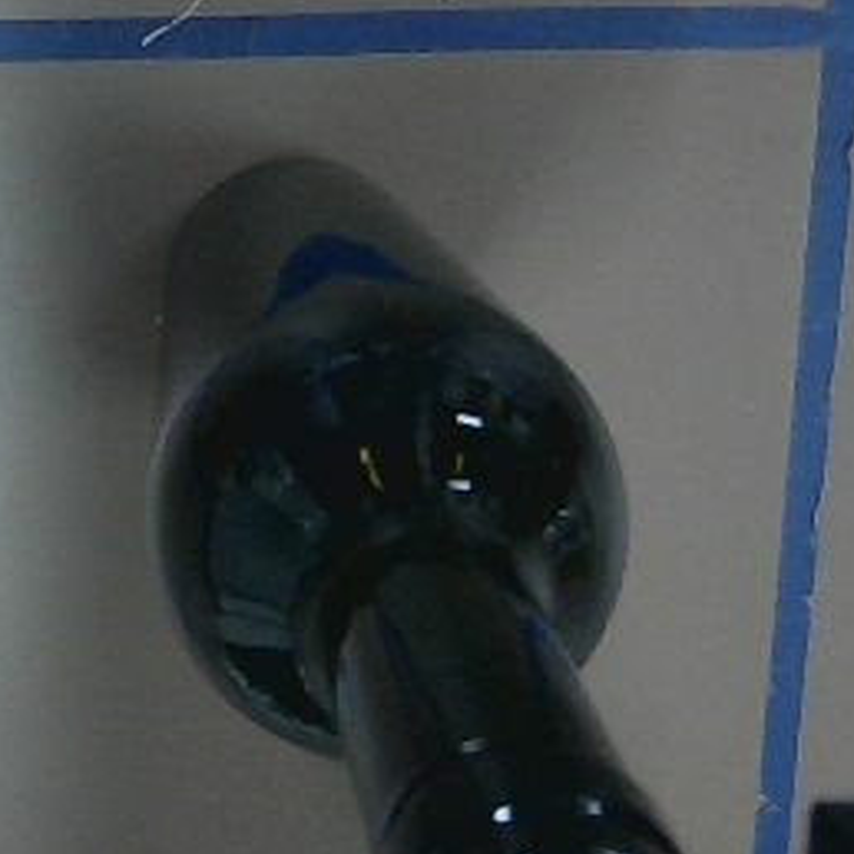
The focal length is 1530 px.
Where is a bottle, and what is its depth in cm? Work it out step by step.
Position in the image: (385, 474)
Edge pixels: (207, 666), (617, 588)
Apparent size = sqrt((617 - 207)**2 + (666 - 588)**2) = 417 px
Physical size ~ 6.0 cm
Distance from the camera = focal length * physical size / apparent size = 1530 * 6.0 / 417 = 22.0 cm
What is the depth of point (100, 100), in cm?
36.2
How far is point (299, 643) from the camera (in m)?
0.202
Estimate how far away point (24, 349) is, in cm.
37.5
